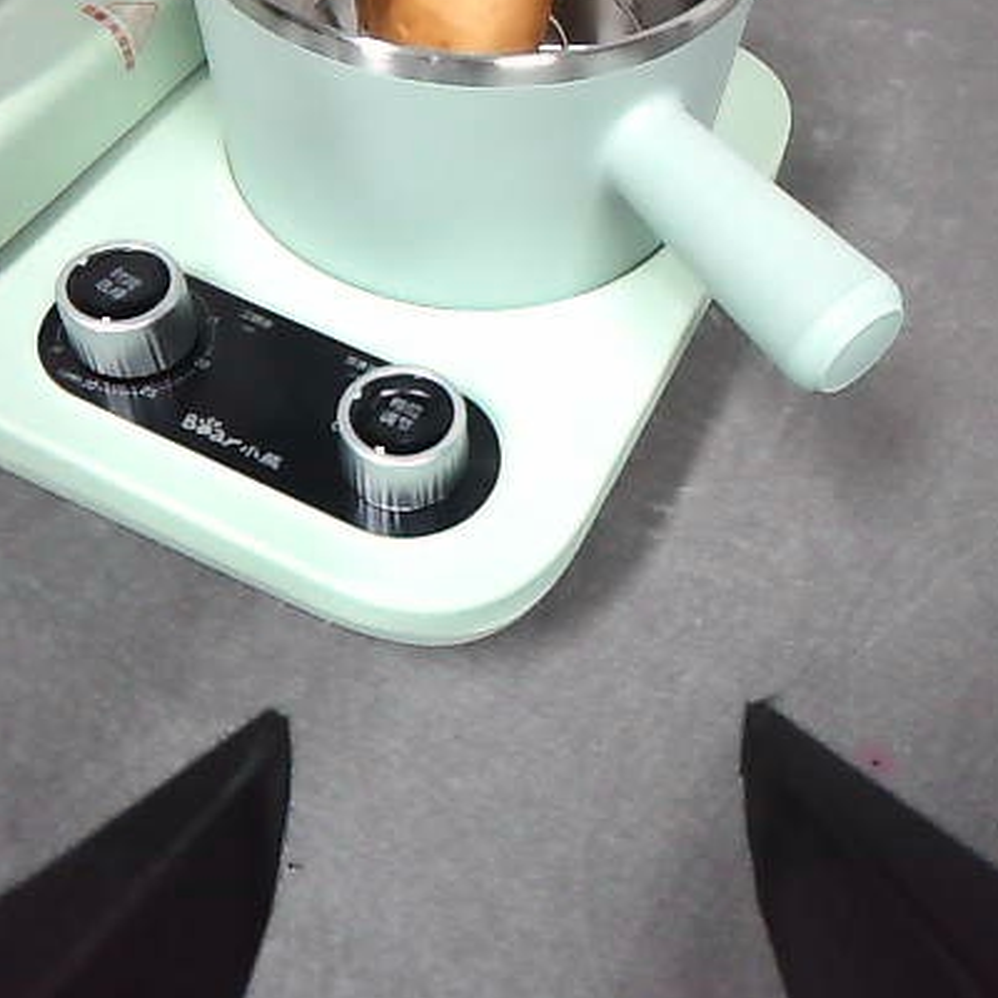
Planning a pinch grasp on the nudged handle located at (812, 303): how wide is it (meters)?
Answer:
0.027 meters
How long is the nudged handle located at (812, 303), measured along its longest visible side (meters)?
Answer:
0.086 meters
